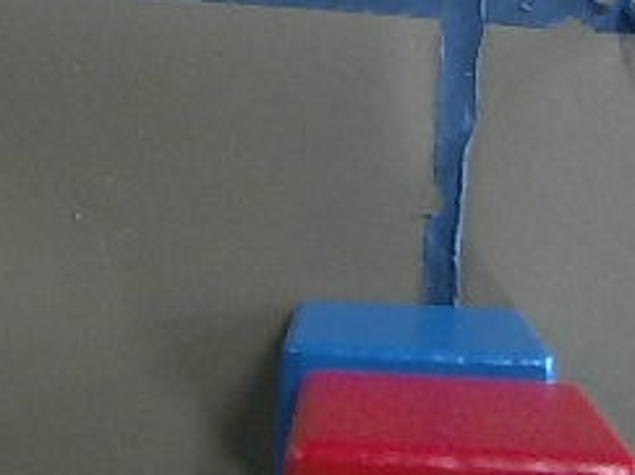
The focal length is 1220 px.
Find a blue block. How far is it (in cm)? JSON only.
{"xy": [469, 340], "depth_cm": 23.1}
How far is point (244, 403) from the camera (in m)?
0.265
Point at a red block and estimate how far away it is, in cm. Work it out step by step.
Pixel: (377, 437)
Edges: (294, 435), (618, 438)
Apparent size = sqrt((618 - 294)**2 + (438 - 435)**2) = 324 px
Real size ~ 4.9 cm
Distance from the camera = focal length * real size / apparent size = 1220 * 4.9 / 324 = 18.5 cm
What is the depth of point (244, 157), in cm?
26.6
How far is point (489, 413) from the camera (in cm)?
19.2
